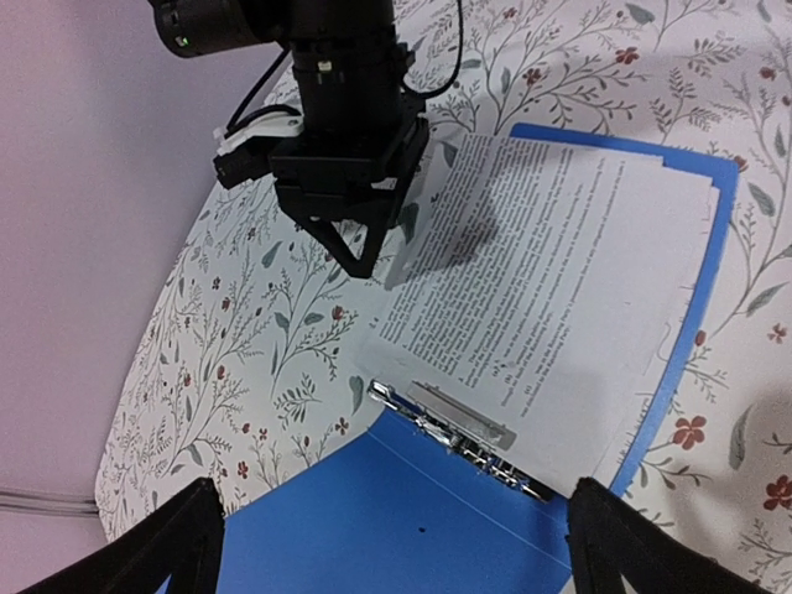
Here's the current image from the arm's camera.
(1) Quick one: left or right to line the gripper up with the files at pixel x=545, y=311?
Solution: right
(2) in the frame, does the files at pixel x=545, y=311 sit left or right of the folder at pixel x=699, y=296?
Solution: left
